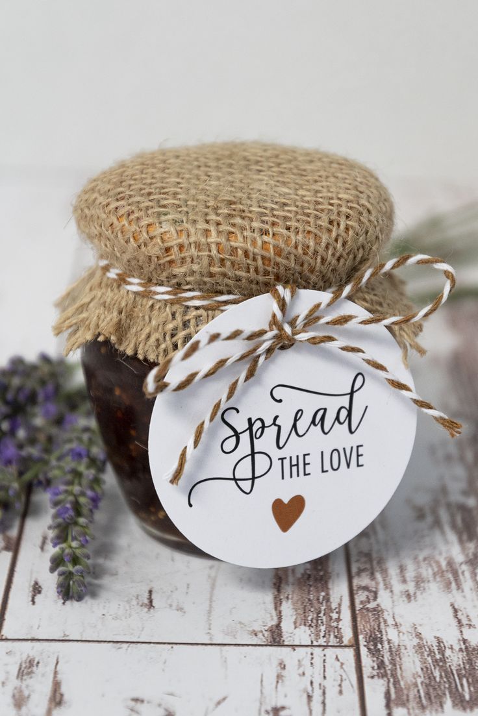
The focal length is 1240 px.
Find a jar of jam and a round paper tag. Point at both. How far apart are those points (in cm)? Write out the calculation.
Jar of jam: at (212, 255), depth ≈ 22.8 cm
Round paper tag: at (284, 440), depth ≈ 24.4 cm
Difference across the image ≈ 3.8 cm
Depth difference = 24.4 - 22.8 = 1.6 cm
Total distance = sqrt(difference across the image^2 + depth difference^2) = sqrt(3.8^2 + 1.6^2) = 4.1 cm
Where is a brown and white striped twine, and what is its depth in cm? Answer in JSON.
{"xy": [281, 337], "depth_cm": 23.4}
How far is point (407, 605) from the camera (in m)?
0.256
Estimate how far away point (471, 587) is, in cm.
26.1
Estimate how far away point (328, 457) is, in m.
0.248
